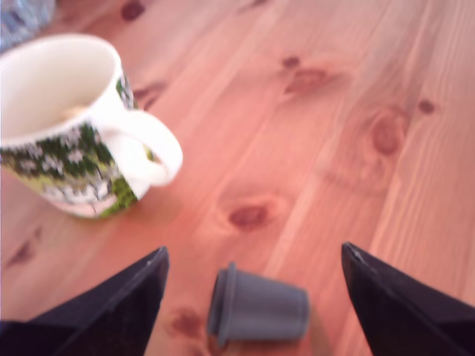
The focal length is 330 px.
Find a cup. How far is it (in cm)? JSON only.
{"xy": [87, 162], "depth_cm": 16.5}
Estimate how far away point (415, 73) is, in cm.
25.7
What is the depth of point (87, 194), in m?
0.184
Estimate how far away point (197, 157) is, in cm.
23.1
